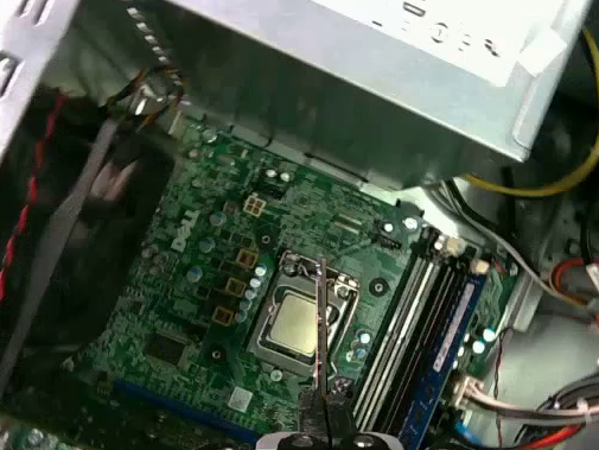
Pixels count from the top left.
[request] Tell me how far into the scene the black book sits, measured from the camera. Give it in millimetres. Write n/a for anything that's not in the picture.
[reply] n/a
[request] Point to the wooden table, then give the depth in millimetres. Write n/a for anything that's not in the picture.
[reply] n/a
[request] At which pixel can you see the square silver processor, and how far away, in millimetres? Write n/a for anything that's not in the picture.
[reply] [293, 328], 283 mm
